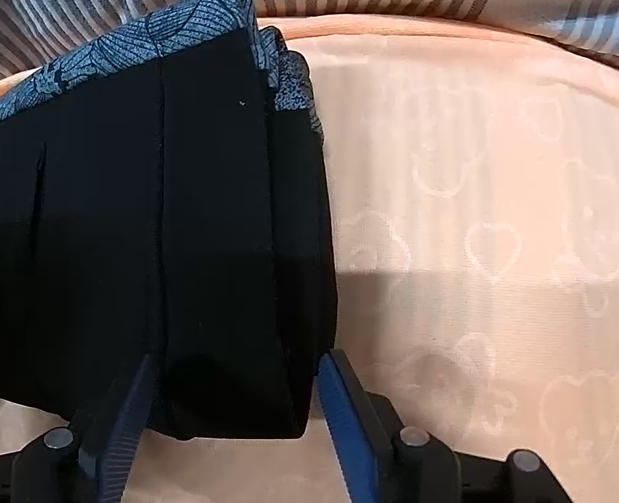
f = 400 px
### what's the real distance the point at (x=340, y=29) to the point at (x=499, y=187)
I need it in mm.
roughly 133 millimeters

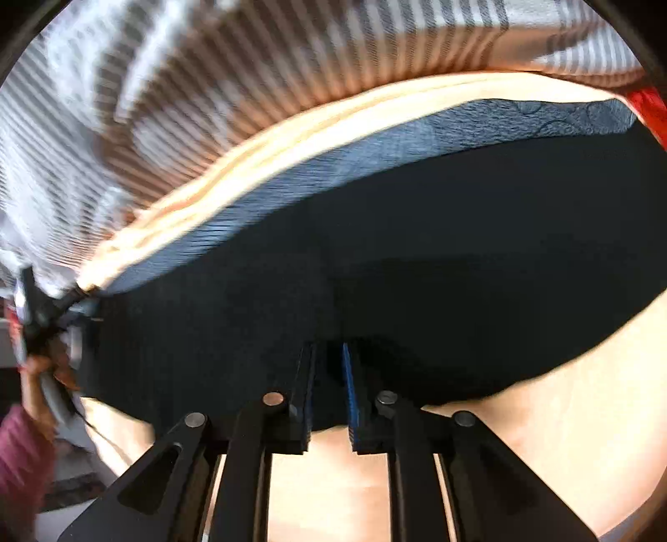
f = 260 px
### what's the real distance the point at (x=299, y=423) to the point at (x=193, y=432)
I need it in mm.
roughly 34 millimeters

